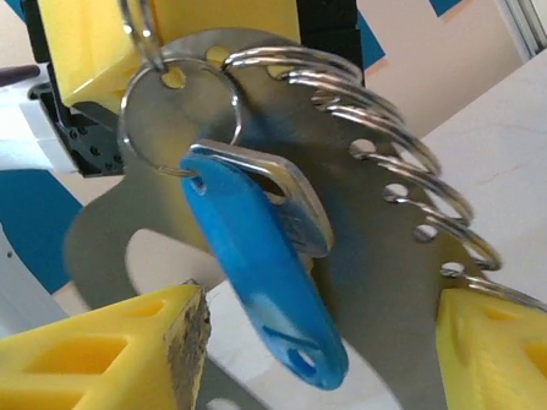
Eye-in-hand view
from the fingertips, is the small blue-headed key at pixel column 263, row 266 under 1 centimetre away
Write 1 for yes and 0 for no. 0
